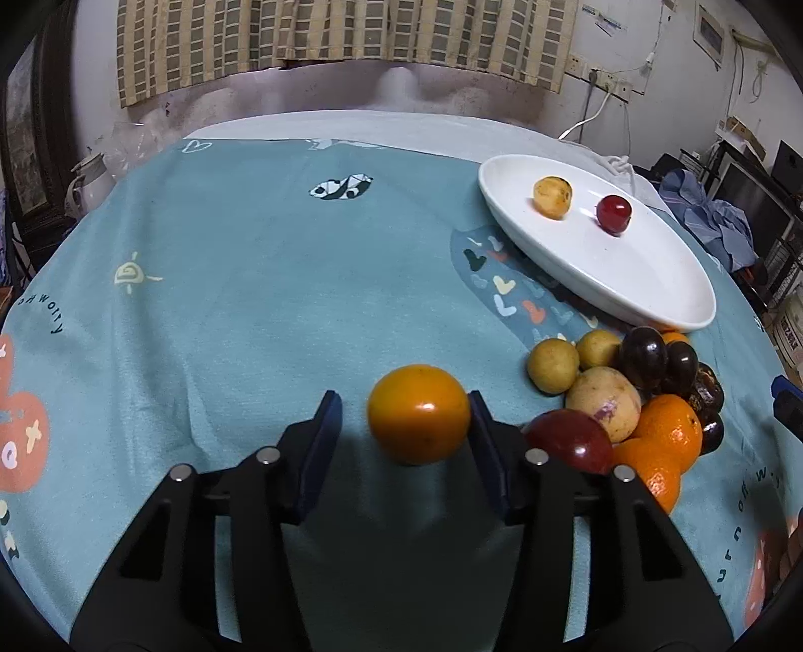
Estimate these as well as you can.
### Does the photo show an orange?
yep

